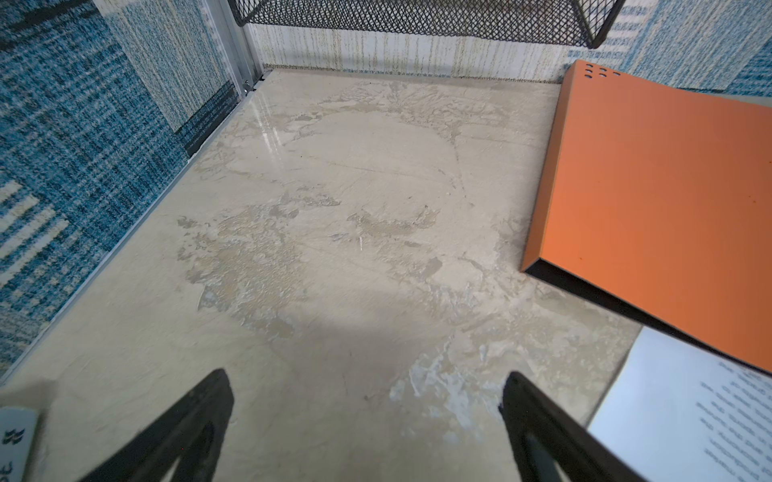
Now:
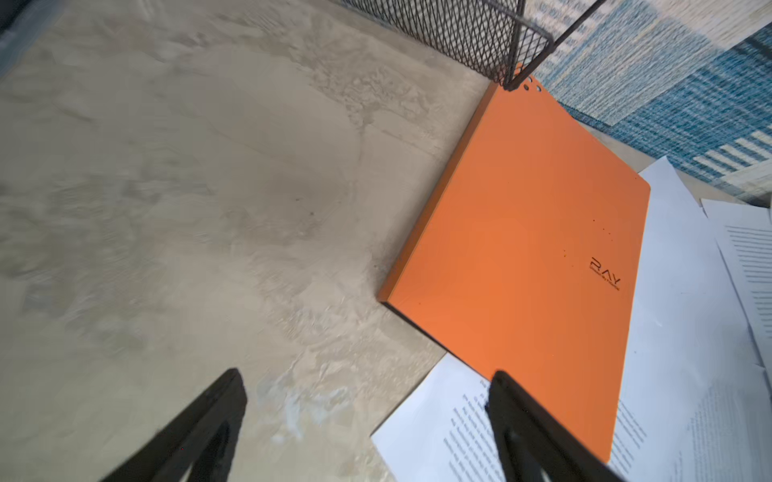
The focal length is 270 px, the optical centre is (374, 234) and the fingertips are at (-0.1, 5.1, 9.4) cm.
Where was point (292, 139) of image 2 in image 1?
[395, 157]
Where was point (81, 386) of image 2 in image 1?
[244, 371]
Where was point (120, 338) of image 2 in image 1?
[273, 325]
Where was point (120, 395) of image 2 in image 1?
[277, 381]
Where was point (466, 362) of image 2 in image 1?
[683, 333]
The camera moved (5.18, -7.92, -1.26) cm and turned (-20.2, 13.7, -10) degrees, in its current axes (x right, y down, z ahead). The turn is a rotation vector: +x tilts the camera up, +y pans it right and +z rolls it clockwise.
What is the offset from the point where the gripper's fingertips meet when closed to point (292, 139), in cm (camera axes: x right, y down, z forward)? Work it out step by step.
Same point in image 1: (395, 157)
Lens distortion: small
Corrected for the turn = (395, 157) rotated by (20.2, -13.7, 10) degrees = (353, 37)
Parallax in y = 37 - 139 = -102 px
Pixels from centre = 37 - 234 = -197 px
Depth = (focal length * move down - pixels from centre * move ahead) / parallax = (270 * (-7.92) - (-197) * (-1.26)) / (-102) = (-2138.4 - 248.22) / (-102) = -2386.62 / (-102) = 23.4 cm
Right of the camera ~ -7.1 cm
Down from the camera ~ -7.7 cm
From the fingertips = (right, down, depth) - fingertips = (-7.1, -7.7, 23.4) - (-0.1, 5.1, 9.4) = (-7.0, -12.8, 14.0) cm
Between the fingers? no
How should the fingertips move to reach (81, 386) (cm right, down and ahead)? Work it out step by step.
Same point in image 1: (244, 371)
Lens distortion: small
Corrected for the turn = (244, 371) rotated by (20.2, -13.7, 10) degrees = (155, 247)
Parallax in y = 247 - 386 = -139 px
Pixels from centre = 247 - 234 = 13 px
Depth = (focal length * move down - pixels from centre * move ahead) / parallax = (270 * (-7.92) - 13 * (-1.26)) / (-139) = (-2138.4 - (-16.38)) / (-139) = -2122.02 / (-139) = 15.3 cm
Right of the camera ~ -16.6 cm
Down from the camera ~ 8.1 cm
From the fingertips = (right, down, depth) - fingertips = (-16.6, 8.1, 15.3) - (-0.1, 5.1, 9.4) = (-16.5, 3.0, 5.9) cm
Between the fingers? no
